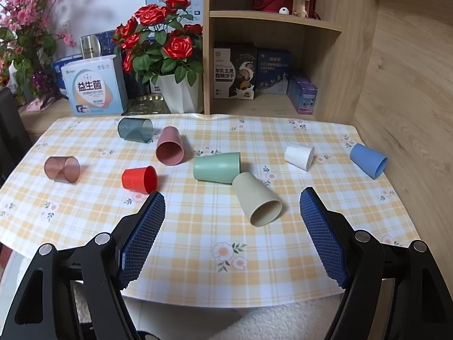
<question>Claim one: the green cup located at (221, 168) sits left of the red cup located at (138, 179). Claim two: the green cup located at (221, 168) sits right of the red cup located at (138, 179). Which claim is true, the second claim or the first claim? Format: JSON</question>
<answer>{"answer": "the second claim"}</answer>
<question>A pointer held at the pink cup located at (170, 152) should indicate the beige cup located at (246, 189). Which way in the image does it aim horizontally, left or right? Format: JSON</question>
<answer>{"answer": "right"}</answer>
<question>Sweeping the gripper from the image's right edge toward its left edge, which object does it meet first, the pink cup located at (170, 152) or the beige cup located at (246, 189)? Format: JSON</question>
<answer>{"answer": "the beige cup"}</answer>
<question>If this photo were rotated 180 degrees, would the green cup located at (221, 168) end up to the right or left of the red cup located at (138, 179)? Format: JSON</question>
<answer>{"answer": "left"}</answer>
